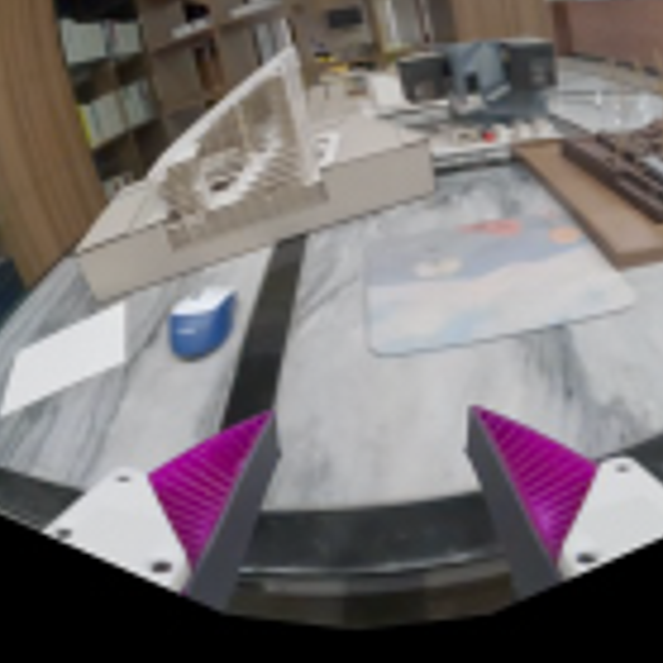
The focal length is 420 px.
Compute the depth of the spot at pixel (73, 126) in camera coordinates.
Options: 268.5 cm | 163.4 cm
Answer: 163.4 cm
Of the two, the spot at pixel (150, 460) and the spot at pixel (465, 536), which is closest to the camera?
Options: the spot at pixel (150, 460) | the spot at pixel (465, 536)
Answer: the spot at pixel (465, 536)
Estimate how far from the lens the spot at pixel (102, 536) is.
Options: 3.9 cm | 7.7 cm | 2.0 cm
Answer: 7.7 cm
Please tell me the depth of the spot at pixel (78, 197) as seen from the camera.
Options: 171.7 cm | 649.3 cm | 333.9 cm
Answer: 171.7 cm
